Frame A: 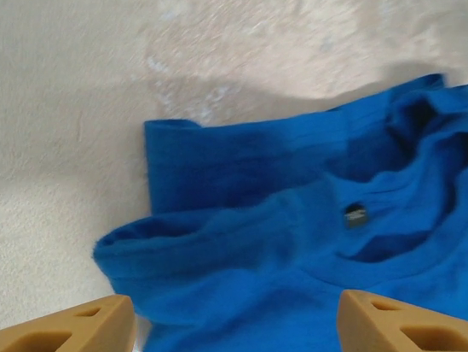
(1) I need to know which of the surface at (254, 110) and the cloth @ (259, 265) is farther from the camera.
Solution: surface at (254, 110)
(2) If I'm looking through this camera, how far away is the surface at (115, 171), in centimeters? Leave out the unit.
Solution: 15.3
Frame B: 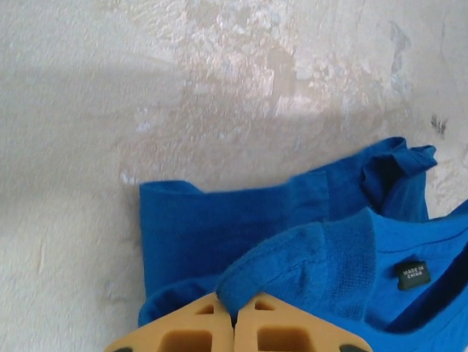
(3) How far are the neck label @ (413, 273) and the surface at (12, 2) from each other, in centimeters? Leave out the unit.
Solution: 20.0
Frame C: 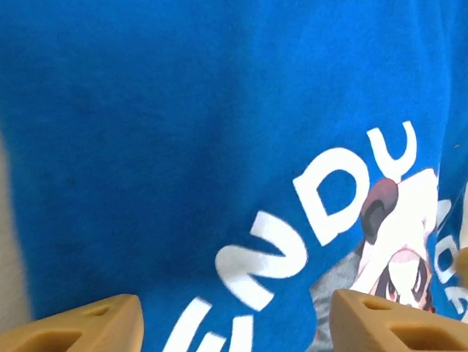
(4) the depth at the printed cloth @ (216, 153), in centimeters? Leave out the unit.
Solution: 9.9
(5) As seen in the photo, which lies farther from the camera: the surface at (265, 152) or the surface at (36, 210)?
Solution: surface at (265, 152)
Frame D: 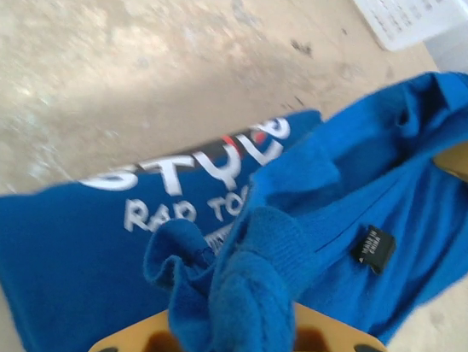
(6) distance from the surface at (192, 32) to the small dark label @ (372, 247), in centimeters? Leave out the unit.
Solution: 22.5
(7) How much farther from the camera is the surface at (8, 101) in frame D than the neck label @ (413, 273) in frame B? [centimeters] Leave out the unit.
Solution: 3.6
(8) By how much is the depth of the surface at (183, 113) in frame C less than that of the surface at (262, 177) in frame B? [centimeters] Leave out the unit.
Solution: 9.7
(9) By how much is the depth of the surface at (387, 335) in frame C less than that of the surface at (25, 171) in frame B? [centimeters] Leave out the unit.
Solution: 5.7
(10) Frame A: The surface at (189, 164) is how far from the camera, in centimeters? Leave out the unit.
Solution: 15.3
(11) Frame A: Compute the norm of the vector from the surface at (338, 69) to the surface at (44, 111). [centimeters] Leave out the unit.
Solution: 16.4
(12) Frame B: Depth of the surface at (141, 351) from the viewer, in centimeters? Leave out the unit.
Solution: 6.1
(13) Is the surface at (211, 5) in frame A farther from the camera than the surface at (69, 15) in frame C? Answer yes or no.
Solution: Yes
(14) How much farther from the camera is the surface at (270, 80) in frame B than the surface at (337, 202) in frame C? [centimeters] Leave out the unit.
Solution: 6.5
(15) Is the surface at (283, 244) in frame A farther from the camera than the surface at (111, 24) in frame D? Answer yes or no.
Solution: No
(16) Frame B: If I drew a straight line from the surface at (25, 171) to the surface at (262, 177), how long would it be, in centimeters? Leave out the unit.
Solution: 11.6
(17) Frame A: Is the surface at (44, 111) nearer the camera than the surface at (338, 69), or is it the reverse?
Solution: surface at (44, 111)
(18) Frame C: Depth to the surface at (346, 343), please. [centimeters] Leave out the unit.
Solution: 8.2
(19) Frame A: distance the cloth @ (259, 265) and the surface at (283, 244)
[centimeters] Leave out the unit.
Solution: 1.6
